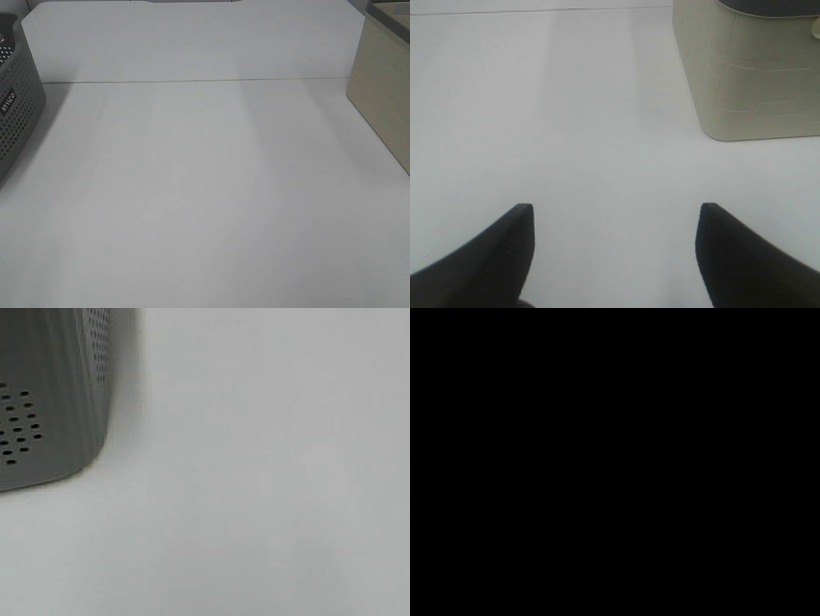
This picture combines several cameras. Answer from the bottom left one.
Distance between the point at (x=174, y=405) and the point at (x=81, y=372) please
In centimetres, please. 11.8 cm
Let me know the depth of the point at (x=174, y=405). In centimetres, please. 48.1 cm
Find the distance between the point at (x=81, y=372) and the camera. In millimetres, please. 374 mm
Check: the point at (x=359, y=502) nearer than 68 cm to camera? yes
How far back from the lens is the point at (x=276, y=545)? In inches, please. 16.2 in
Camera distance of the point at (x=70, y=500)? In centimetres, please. 42.8 cm
